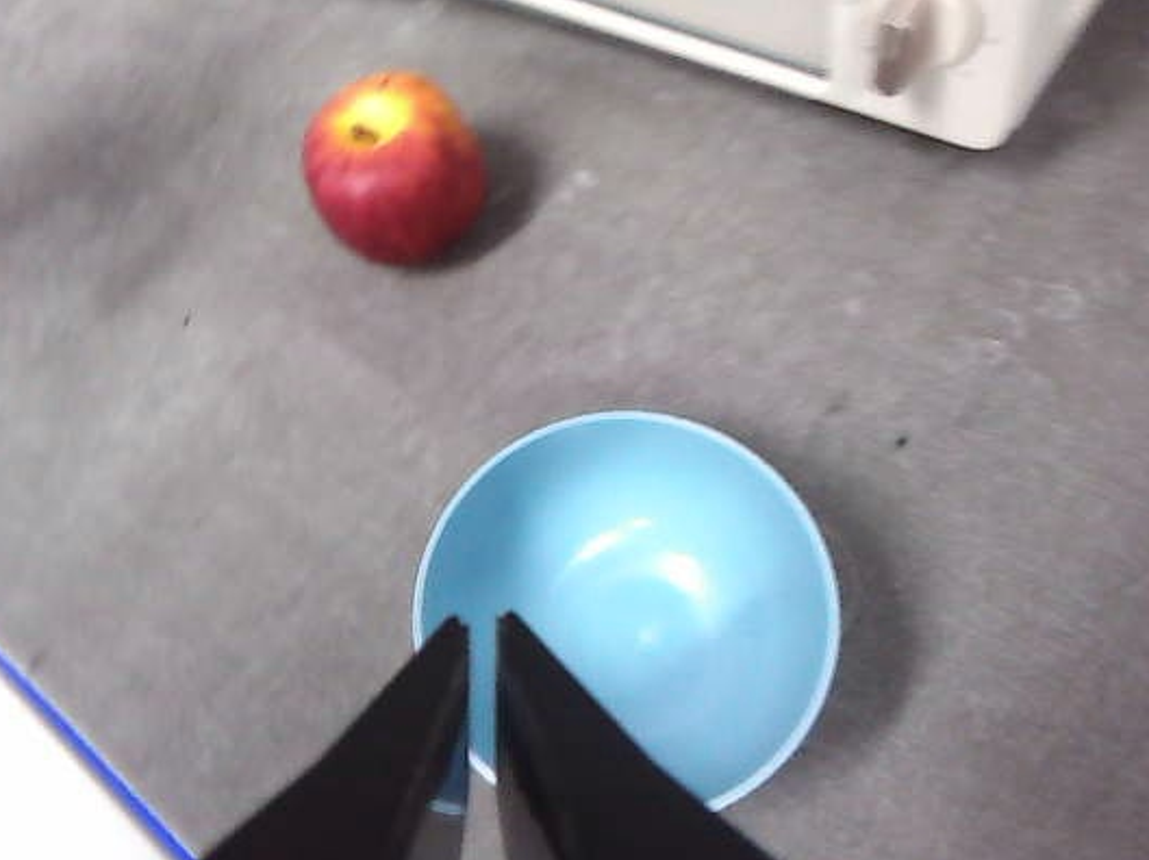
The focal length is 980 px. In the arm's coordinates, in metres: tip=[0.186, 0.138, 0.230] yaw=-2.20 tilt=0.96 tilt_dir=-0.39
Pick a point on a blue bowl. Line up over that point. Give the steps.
Blue bowl: pixel (657, 552)
Going straight down, the gripper lands at: (695, 858)
Offset right in the picture ≈ -0.001 m
Offset up in the picture ≈ 0.091 m
Picture right, in the arm's axes = (cos(yaw), sin(yaw)) = (cos(-2.20), sin(-2.20)) = (-0.589, -0.808)
Picture up, in the arm's axes = (-sin(yaw), cos(yaw)) = (0.808, -0.589)
Move = offset right × picture right + offset up × picture up = -0.001 × (-0.589, -0.808) + 0.091 × (0.808, -0.589) = (0.074, -0.053) m
Target = tip + move = (0.186, 0.138) + (0.074, -0.053) = (0.260, 0.085) m
Length of the move = √(0.074² + (-0.053)²) = 0.091 m
Lined up already (within 0.02 m)? 0.091 ≥ 0.02, so no
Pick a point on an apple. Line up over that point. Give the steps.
Apple: pixel (389, 153)
Going straight down, the gripper lands at: (695, 858)
Offset right in the picture ≈ -0.081 m
Offset up in the picture ≈ 0.239 m
Picture right, in the arm's axes = (cos(yaw), sin(yaw)) = (cos(-2.20), sin(-2.20)) = (-0.589, -0.808)
Picture up, in the arm's axes = (-sin(yaw), cos(yaw)) = (0.808, -0.589)
Move = offset right × picture right + offset up × picture up = -0.081 × (-0.589, -0.808) + 0.239 × (0.808, -0.589) = (0.241, -0.075) m
Target = tip + move = (0.186, 0.138) + (0.241, -0.075) = (0.427, 0.063) m
Length of the move = √(0.241² + (-0.075)²) = 0.252 m
Lined up already (within 0.02 m)? 0.252 ≥ 0.02, so no
